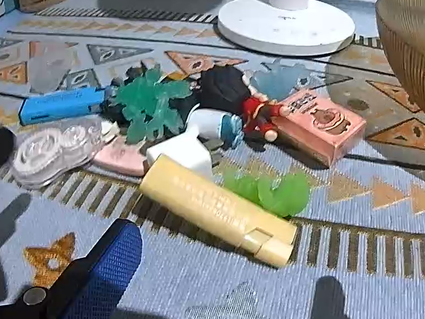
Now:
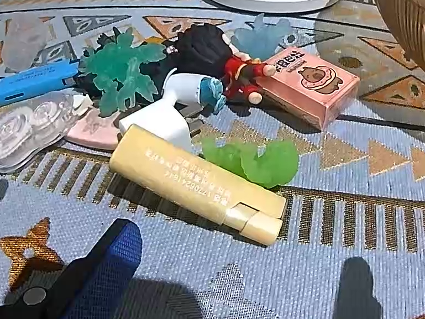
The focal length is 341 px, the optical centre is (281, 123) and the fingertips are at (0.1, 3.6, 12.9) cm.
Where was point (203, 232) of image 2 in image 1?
[220, 253]
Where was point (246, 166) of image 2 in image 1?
[263, 196]
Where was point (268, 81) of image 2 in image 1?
[283, 121]
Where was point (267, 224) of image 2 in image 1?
[279, 249]
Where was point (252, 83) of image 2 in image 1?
[268, 121]
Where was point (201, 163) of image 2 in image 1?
[222, 192]
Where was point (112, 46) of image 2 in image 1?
[141, 80]
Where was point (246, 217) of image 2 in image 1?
[261, 241]
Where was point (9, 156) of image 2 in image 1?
[37, 172]
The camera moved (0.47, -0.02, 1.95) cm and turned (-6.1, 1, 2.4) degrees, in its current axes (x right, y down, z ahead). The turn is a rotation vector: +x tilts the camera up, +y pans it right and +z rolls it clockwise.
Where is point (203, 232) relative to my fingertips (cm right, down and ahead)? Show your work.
In image 1: (220, 253)
Lens distortion: significant, but it mostly cancels in the depth
With the camera's turn undone = (220, 253) rotated by (6.1, -1, -2.4) degrees = (221, 216)
Parallax in x = 221 - 203 = 18 px
Pixels from centre = 221 - 281 = -60 px
Depth = (focal length · move right - pixels from centre · move ahead) / parallax = (341 · 0.47 - (-60) · 1.95) / 18 = (160.27 - (-117)) / 18 = 277.27 / 18 = 15.4 cm
Right of the camera ≈ -3.7 cm
Down from the camera ≈ 5.2 cm
Offset = (right, down, depth) - fingertips = (-3.7, 5.2, 15.4) - (0.1, 3.6, 12.9) = (-3.8, 1.6, 2.5) cm
Between the fingers? no
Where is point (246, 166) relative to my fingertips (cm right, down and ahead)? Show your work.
In image 1: (263, 196)
Lens distortion: small
With the camera's turn undone = (263, 196) rotated by (6.1, -1, -2.4) degrees = (260, 160)
Parallax in x = 260 - 246 = 14 px
Pixels from centre = 260 - 281 = -21 px
Depth = (focal length · move right - pixels from centre · move ahead) / parallax = (341 · 0.47 - (-21) · 1.95) / 14 = (160.27 - (-40.95)) / 14 = 201.22 / 14 = 14.4 cm
Right of the camera = (x - centre x) · depth / focal length = (246 - 281) · 14.4 / 341 = -1.5 cm
Down from the camera = (y - centre y) · depth / focal length = (166 - 123) · 14.4 / 341 = 1.8 cm
Offset = (right, down, depth) - fingertips = (-1.5, 1.8, 14.4) - (0.1, 3.6, 12.9) = (-1.6, -1.8, 1.5) cm
Between the fingers? no
